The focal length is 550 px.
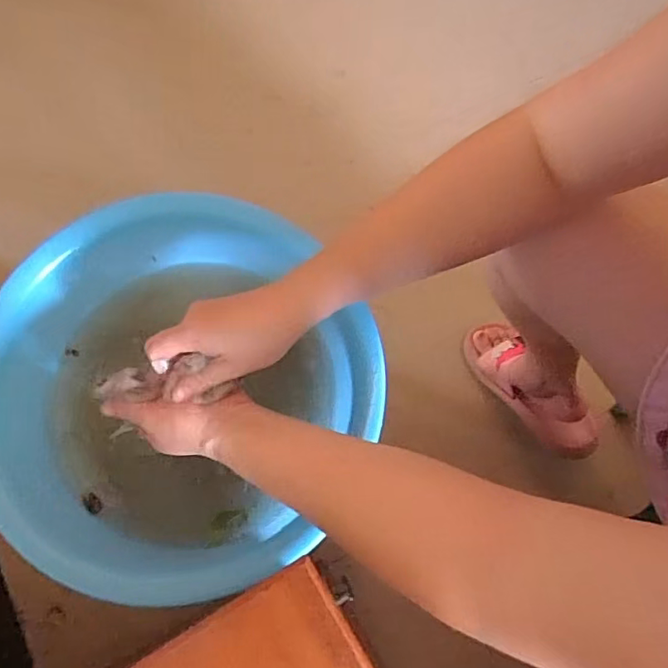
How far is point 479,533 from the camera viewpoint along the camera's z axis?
292mm

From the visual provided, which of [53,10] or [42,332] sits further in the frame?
[53,10]

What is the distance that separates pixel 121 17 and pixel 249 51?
308mm

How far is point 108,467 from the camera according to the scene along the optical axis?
1.716ft

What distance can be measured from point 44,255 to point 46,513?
22.7 cm

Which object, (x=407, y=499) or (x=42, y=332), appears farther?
(x=42, y=332)

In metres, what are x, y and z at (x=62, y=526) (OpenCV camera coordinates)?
(-0.232, 0.165, 0.461)

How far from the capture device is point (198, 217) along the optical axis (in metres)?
0.528

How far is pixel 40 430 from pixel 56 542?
114mm

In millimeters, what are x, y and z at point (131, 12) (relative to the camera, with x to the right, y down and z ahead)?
(-433, -687, 1195)

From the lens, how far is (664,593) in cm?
22.8

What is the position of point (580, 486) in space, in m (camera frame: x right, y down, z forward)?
(0.366, 0.228, 0.820)

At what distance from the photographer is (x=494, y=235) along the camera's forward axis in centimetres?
42.7

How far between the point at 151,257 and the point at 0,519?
0.891ft

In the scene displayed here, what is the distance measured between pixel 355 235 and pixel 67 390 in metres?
0.335

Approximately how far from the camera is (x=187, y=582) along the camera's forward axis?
42.8cm

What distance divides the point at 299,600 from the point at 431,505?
0.092m

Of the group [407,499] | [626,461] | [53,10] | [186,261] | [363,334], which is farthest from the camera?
[53,10]

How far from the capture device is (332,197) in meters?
1.102

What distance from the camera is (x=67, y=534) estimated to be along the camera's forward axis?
1.485ft

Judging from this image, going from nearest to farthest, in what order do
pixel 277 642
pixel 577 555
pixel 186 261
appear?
pixel 577 555 < pixel 277 642 < pixel 186 261

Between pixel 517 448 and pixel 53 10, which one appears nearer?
pixel 517 448

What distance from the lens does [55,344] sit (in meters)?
0.541
